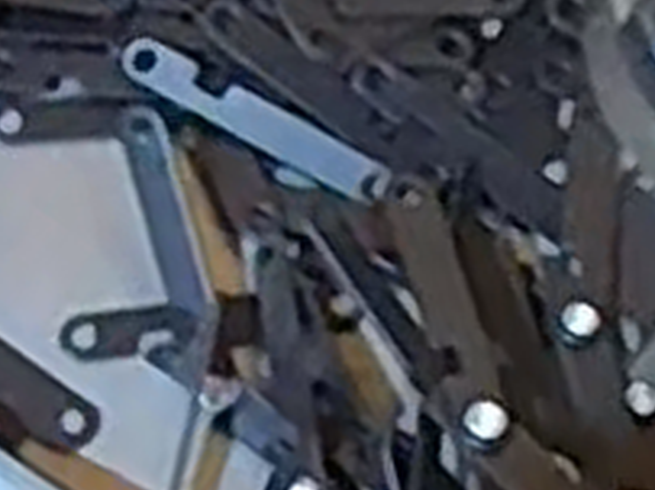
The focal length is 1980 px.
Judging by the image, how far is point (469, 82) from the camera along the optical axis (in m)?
0.355

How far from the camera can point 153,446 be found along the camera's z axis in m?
0.326

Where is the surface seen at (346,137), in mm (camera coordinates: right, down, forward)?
(3, -19, 347)

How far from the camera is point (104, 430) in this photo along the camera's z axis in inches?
12.79

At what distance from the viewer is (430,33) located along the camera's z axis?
14.05 inches

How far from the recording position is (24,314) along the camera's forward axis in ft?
1.080

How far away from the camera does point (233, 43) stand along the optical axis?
1.146 ft

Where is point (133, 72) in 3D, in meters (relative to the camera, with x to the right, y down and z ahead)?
(-0.034, -0.030, 0.344)

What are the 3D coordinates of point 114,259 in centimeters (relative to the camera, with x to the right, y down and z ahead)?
(-3.6, 0.2, 33.3)

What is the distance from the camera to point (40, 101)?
0.347 metres

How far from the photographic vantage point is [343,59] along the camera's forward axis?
35.3 centimetres

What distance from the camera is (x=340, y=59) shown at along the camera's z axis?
0.353 metres
